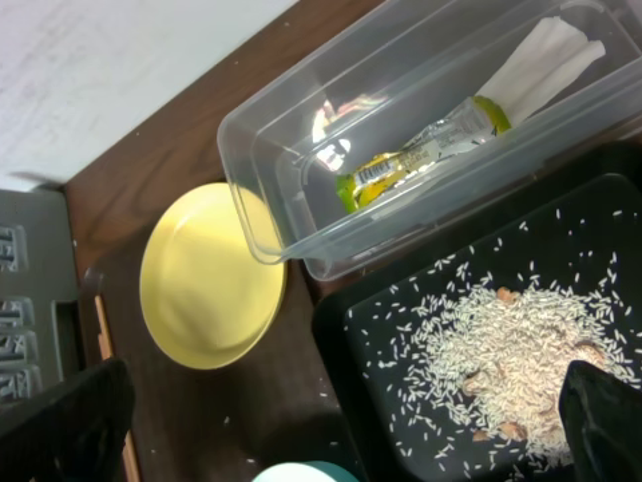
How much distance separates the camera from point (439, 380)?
1.091 ft

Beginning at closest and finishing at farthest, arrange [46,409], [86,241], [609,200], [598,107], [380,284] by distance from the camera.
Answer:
1. [46,409]
2. [598,107]
3. [609,200]
4. [380,284]
5. [86,241]

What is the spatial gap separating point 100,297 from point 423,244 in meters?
0.401

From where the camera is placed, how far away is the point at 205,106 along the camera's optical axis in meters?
0.508

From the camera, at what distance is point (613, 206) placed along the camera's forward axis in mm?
294

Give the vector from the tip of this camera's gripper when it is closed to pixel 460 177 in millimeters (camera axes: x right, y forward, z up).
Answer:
(90, 193, 77)

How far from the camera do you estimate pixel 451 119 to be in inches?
12.55

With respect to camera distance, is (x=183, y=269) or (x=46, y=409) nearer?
(x=46, y=409)

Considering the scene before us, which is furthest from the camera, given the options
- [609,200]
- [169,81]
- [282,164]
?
[169,81]

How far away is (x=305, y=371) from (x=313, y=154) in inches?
8.01

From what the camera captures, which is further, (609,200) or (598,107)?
(609,200)

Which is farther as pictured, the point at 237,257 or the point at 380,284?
the point at 237,257

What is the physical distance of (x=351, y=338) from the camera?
1.230ft

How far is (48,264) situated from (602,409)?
2.010ft

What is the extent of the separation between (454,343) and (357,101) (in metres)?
0.231

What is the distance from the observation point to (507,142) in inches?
10.10

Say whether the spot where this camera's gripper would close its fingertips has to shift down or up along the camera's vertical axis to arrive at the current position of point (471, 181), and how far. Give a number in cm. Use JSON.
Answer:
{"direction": "up", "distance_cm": 7.7}

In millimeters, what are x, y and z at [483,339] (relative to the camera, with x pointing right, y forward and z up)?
(123, 322, -74)

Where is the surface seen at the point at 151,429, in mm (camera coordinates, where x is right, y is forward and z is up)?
(-178, 466, -199)

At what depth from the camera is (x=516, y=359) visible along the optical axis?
12.12 inches

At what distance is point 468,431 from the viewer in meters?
0.317

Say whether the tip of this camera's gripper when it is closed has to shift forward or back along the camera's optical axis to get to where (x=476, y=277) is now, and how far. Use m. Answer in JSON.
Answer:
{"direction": "forward", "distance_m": 0.237}

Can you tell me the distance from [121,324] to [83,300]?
7.9 cm

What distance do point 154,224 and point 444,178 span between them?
0.361 m

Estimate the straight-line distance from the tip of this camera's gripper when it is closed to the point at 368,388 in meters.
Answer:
0.282

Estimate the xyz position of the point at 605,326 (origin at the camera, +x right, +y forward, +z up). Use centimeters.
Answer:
(19.4, 28.5, -5.8)

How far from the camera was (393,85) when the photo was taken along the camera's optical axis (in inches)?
15.49
